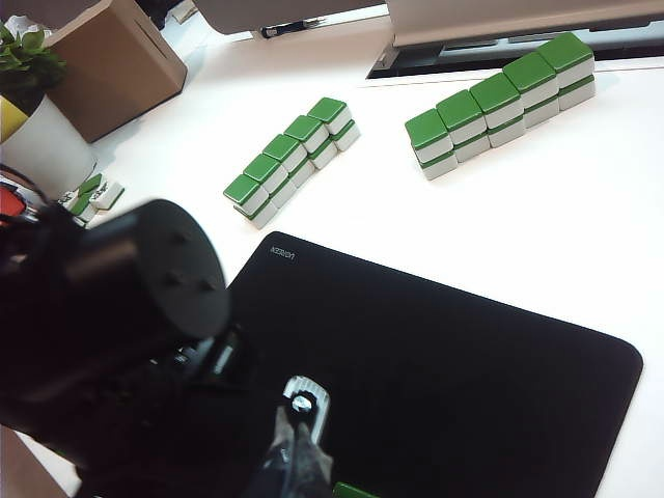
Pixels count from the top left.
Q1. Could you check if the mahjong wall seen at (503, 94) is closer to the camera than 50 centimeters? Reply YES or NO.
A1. YES.

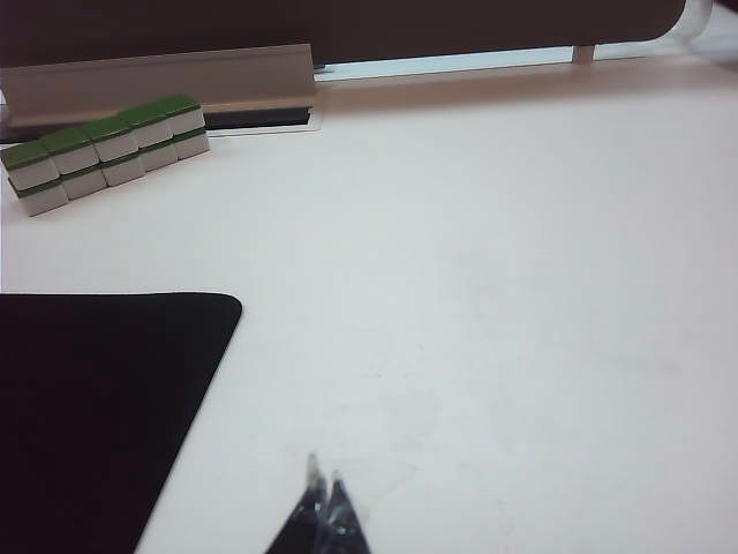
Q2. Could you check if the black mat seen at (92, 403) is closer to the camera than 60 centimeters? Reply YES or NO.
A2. YES.

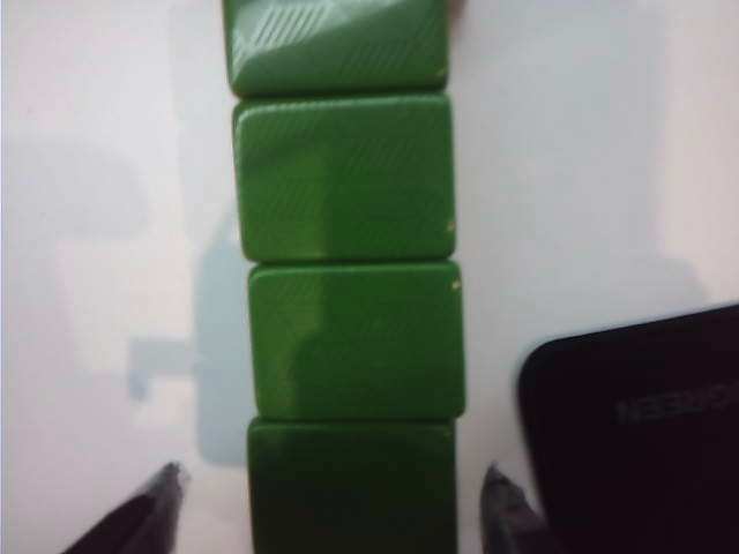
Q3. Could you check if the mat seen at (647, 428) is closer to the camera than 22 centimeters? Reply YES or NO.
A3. YES.

